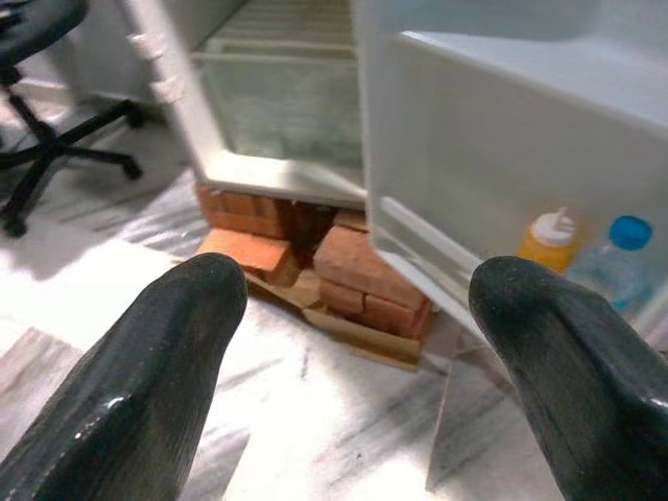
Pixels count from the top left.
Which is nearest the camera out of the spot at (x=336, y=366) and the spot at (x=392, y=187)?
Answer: the spot at (x=392, y=187)
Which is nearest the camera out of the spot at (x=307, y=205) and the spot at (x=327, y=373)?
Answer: the spot at (x=327, y=373)
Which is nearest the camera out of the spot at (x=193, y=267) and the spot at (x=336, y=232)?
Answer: the spot at (x=193, y=267)
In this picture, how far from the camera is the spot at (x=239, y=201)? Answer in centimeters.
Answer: 96.5 centimeters
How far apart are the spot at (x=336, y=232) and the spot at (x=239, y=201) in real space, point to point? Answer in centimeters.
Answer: 26.0 centimeters
